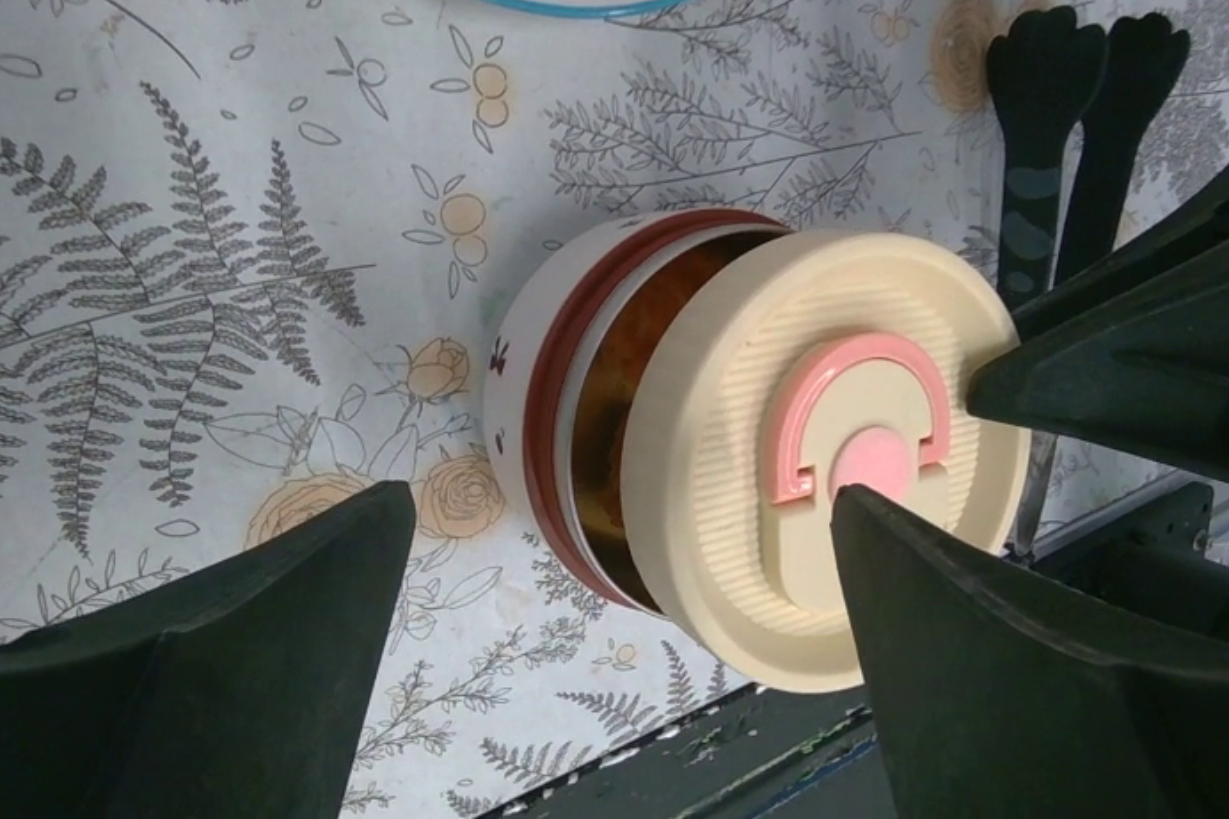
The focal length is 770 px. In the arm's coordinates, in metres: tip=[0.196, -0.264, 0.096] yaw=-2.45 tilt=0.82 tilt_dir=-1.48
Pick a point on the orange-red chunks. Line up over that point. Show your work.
Orange-red chunks: at (631, 373)
Going straight down, the gripper lands at: (533, 444)
Error right in the picture ≈ 0.019 m
Error up in the picture ≈ 0.018 m
Picture right, in the arm's axes = (cos(yaw), sin(yaw)) = (cos(-2.45), sin(-2.45)) = (-0.770, -0.638)
Picture up, in the arm's axes = (-sin(yaw), cos(yaw)) = (0.638, -0.770)
Move = error right × picture right + error up × picture up = 0.019 × (-0.770, -0.638) + 0.018 × (0.638, -0.770) = (-0.003, -0.026) m
Target = tip + move = (0.196, -0.264) + (-0.003, -0.026) = (0.193, -0.290) m
Distance to move = √((-0.003)² + (-0.026)²) = 0.026 m
Lined up to begin with (within 0.02 m)? 0.026 ≥ 0.02, so no
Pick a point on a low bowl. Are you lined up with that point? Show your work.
Low bowl: at (540, 347)
Going straight down, the gripper lands at: (533, 444)
Error right in the picture ≈ 0.006 m
Error up in the picture ≈ 0.023 m
Picture right, in the arm's axes = (cos(yaw), sin(yaw)) = (cos(-2.45), sin(-2.45)) = (-0.770, -0.638)
Picture up, in the arm's axes = (-sin(yaw), cos(yaw)) = (0.638, -0.770)
Move = error right × picture right + error up × picture up = 0.006 × (-0.770, -0.638) + 0.023 × (0.638, -0.770) = (0.010, -0.022) m
Target = tip + move = (0.196, -0.264) + (0.010, -0.022) = (0.206, -0.286) m
Distance to move = √(0.010² + (-0.022)²) = 0.024 m
Lined up (within 0.02 m)? 0.024 ≥ 0.02, so no
